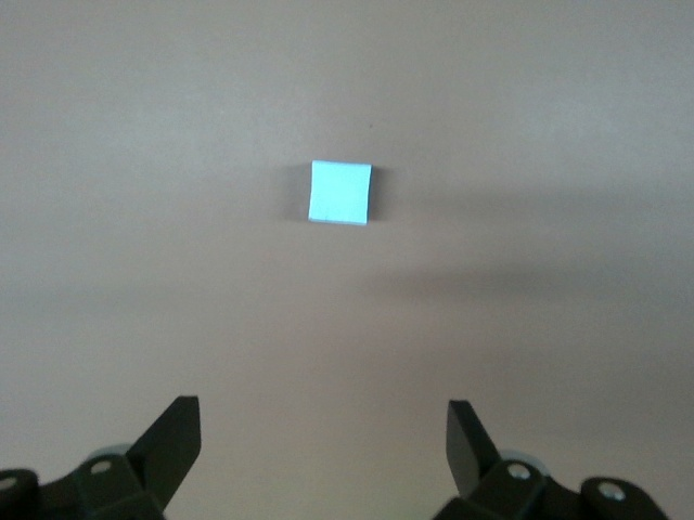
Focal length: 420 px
the light sky-blue matte cube at pixel x=338, y=183 up/down from approach axis (gripper frame) = 4.7 in up
